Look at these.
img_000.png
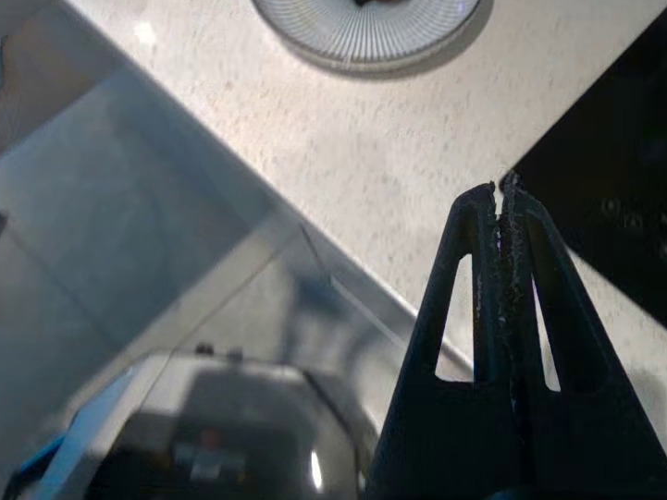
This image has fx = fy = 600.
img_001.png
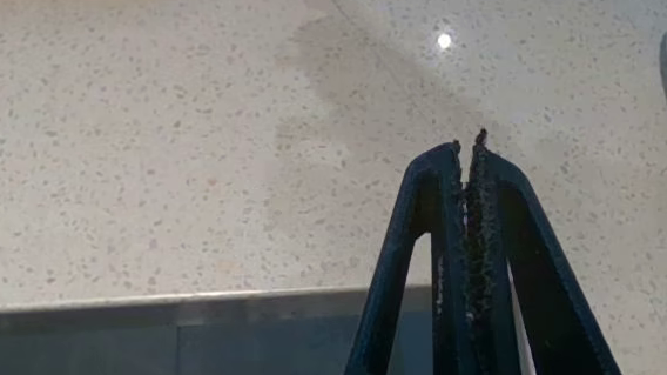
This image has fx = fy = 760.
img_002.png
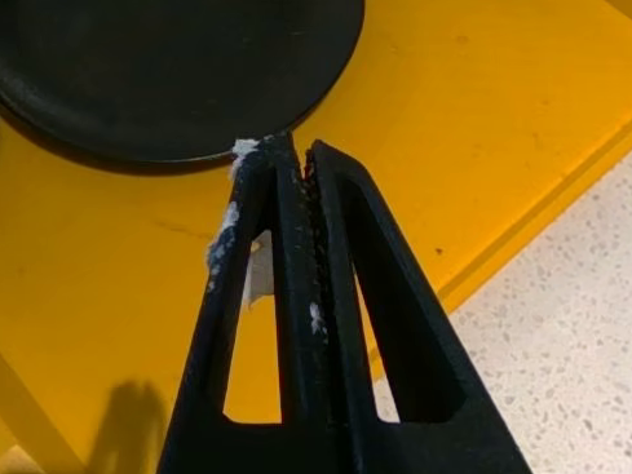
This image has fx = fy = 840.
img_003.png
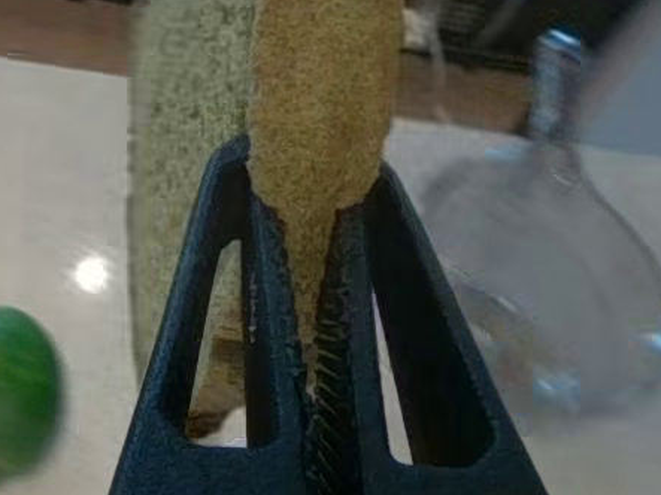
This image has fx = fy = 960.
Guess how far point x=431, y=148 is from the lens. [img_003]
About 0.70 metres
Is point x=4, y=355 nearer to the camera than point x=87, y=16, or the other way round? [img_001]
Point x=87, y=16
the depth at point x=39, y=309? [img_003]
About 0.52 metres
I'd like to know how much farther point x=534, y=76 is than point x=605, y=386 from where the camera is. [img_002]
About 0.07 metres
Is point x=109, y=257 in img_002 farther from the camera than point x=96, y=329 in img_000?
No
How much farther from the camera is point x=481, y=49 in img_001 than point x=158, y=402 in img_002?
0.08 metres
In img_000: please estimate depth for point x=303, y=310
About 1.26 metres
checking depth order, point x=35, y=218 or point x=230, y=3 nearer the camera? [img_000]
Point x=230, y=3
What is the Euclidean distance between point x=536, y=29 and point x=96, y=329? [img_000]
About 1.12 metres
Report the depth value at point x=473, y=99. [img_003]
About 2.04 metres
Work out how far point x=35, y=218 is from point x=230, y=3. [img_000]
About 1.10 metres
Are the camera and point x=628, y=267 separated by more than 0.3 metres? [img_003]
Yes
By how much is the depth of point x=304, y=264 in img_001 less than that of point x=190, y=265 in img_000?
0.97 metres
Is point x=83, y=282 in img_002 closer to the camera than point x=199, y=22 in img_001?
Yes
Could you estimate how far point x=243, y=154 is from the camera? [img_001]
About 0.39 metres
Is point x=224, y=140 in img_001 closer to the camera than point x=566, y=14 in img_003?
Yes
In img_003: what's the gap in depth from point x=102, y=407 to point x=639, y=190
About 0.24 metres
